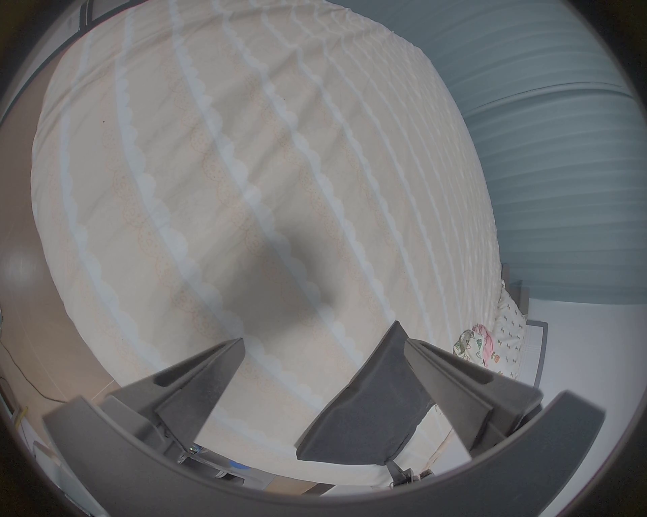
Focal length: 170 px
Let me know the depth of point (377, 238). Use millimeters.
223 mm
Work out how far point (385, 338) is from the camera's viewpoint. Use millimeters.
230 mm
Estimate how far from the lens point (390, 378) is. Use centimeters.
22.9 cm
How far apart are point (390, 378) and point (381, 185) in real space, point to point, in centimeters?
29.1 cm
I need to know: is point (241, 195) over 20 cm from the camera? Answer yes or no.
no
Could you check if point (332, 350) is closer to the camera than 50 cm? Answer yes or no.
yes
